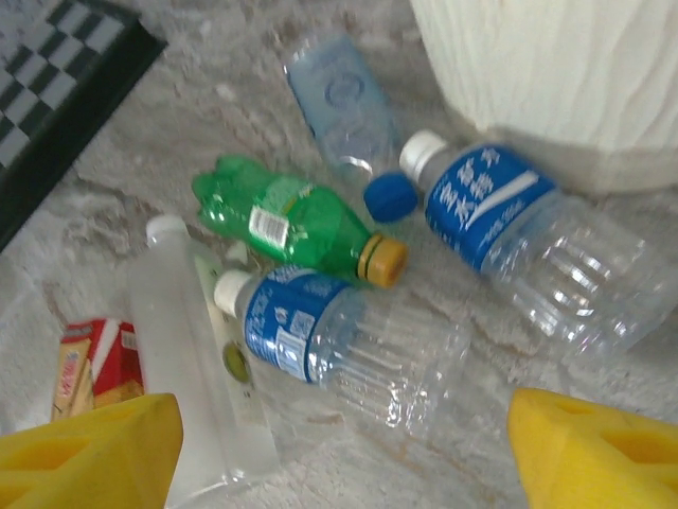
### Tell me whether the blue cap at [392, 198] or the blue-labelled bottle at [589, 281] is closer to the end effector's fingertips.
A: the blue cap
B: the blue-labelled bottle
B

### Tell me whether the white cap at [425, 143] or the yellow cap at [382, 260] is closer to the end effector's fingertips.
A: the white cap
B: the yellow cap
B

### Is the green bottle at [292, 220] less than 0.1m from the gripper's fingertips?
A: Yes
B: No
B

